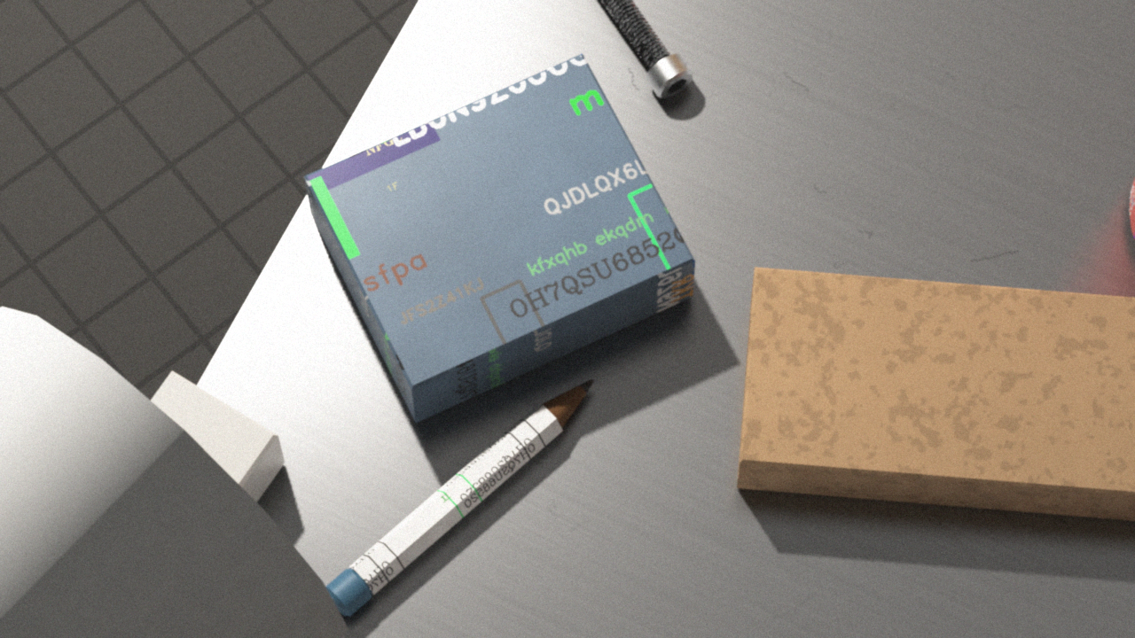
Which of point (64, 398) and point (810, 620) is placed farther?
point (810, 620)

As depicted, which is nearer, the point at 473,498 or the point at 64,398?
the point at 64,398

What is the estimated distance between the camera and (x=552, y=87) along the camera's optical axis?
1.00 meters

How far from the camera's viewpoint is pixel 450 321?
3.197 ft

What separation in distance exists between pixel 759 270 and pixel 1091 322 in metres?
0.09

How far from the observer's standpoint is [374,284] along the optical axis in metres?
0.98

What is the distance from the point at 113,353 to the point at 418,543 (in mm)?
106

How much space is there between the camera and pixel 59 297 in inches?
39.71

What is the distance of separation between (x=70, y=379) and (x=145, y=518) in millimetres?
27

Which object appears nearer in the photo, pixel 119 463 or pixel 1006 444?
pixel 119 463

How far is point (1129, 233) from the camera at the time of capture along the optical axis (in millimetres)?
1014

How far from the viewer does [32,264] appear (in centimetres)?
101.2

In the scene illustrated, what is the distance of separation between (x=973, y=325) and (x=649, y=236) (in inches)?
3.65

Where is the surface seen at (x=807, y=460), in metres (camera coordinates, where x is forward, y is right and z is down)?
(0.965, 0.065, 0.038)

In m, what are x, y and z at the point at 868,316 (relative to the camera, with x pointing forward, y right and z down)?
(0.980, 0.083, -0.001)

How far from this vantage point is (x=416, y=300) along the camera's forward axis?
38.46 inches

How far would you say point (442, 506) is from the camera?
97.4 cm
